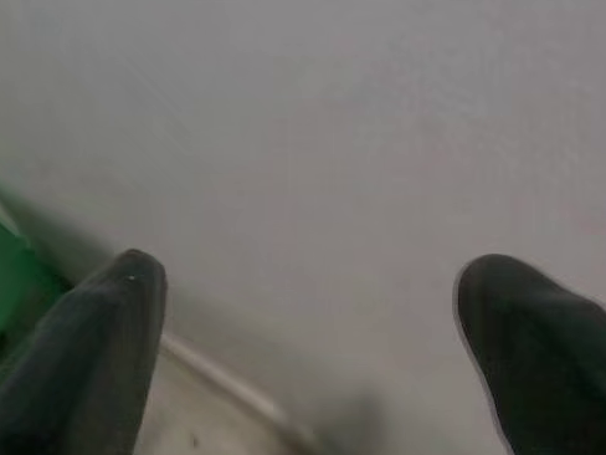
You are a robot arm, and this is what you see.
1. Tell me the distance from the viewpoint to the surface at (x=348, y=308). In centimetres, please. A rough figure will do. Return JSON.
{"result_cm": 37}
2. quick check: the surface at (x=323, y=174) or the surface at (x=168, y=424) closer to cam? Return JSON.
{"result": "surface at (x=323, y=174)"}
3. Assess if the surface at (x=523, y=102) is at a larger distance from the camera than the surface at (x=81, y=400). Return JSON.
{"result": true}
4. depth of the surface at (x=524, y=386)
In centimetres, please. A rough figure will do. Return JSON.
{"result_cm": 8}
